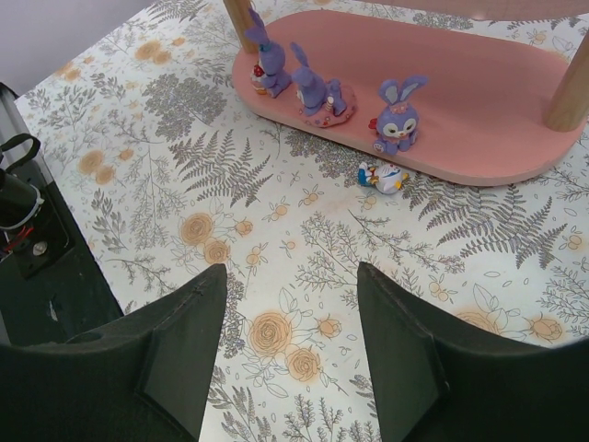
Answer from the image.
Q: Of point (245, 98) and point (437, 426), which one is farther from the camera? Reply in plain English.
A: That's point (245, 98).
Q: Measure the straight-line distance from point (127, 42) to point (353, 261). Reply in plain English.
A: Roughly 55 centimetres.
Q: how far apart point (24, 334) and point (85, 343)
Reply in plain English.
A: 43 centimetres or so.
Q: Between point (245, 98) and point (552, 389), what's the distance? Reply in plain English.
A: That's roughly 44 centimetres.
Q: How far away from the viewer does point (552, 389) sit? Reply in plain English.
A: Depth: 4 centimetres.
